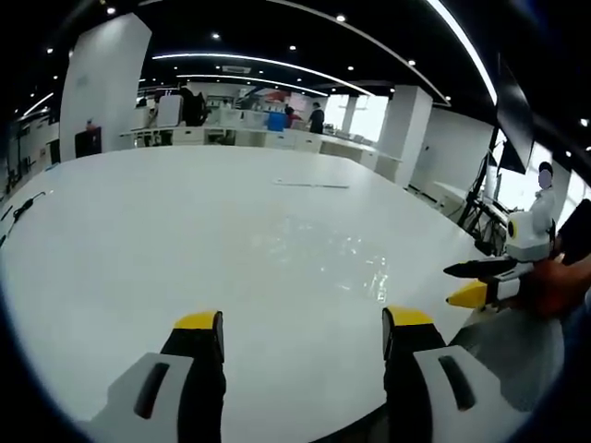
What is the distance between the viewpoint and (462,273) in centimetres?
22.1

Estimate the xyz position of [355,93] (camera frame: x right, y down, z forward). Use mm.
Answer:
(1815, -4261, 5255)

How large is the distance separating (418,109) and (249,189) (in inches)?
185.23

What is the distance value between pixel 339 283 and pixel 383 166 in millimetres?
3921

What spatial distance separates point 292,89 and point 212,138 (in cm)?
390.2

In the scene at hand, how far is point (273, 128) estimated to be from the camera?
228.8 centimetres

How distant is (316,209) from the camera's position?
0.500m

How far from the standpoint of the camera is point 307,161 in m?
1.009

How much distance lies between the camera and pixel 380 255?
1.227 feet

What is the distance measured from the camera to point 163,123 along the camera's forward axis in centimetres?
152.5

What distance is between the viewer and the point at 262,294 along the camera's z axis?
0.238 meters

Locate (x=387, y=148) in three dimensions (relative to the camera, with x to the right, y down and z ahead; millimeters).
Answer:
(2070, -1767, 4074)

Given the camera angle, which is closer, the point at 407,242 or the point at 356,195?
the point at 407,242

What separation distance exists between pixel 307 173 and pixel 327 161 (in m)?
0.408

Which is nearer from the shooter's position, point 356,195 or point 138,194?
point 138,194

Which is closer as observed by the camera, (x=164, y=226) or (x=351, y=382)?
(x=351, y=382)

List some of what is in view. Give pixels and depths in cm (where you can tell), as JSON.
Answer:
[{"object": "white table", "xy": [138, 240], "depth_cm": 25.1}, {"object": "clear plastic zip bag", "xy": [337, 263]}, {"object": "thin dark strip", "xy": [311, 185], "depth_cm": 66.1}, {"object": "cable", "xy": [18, 210]}]

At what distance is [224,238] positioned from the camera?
318 millimetres
